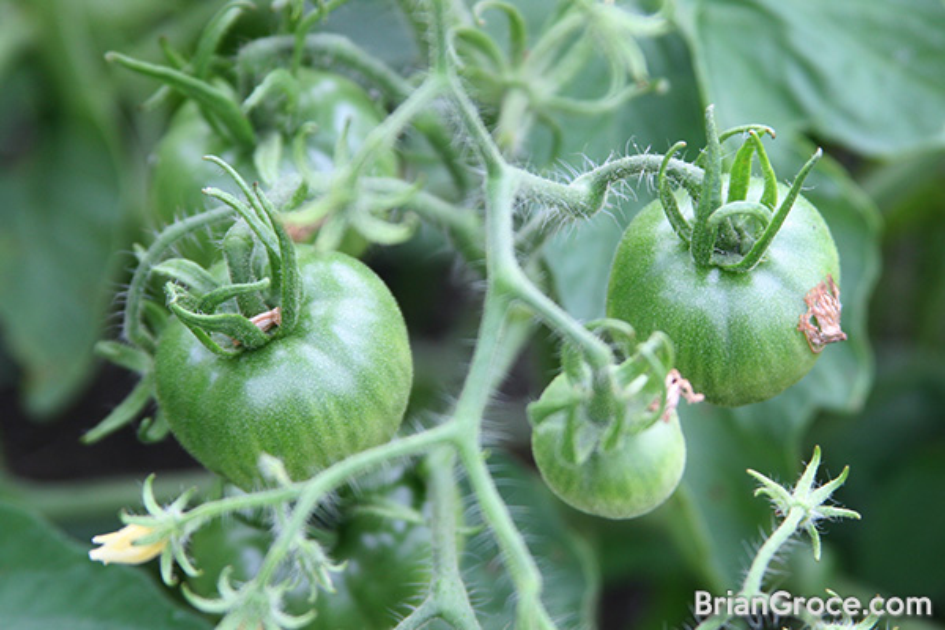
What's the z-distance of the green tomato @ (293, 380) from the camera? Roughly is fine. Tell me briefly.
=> In camera coordinates, the green tomato @ (293, 380) has a depth of 0.30 m.
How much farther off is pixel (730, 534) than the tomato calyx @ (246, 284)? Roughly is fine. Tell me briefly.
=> Behind the tomato calyx @ (246, 284), at a greater camera distance, sits pixel (730, 534), by 0.14 m.
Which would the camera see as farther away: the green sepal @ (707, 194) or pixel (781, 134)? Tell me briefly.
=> Depth comparison of the green sepal @ (707, 194) and pixel (781, 134): the farther is pixel (781, 134).
